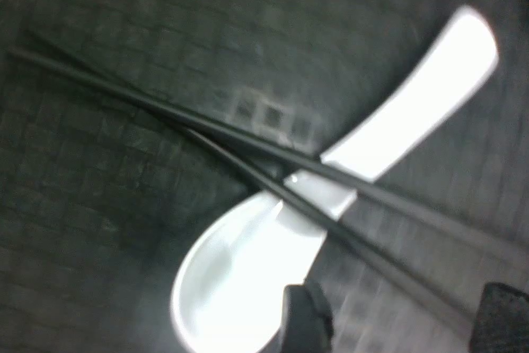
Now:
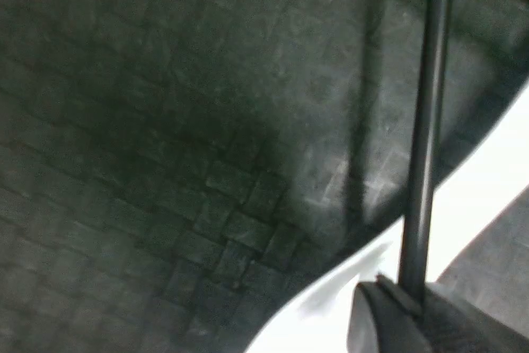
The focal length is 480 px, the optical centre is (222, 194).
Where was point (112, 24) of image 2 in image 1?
out of view
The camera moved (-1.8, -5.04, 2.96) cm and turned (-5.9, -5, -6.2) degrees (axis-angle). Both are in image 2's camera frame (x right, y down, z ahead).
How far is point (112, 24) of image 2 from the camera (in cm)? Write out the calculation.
In image 1: out of view, so can't triangulate
Depth: about 13.3 cm
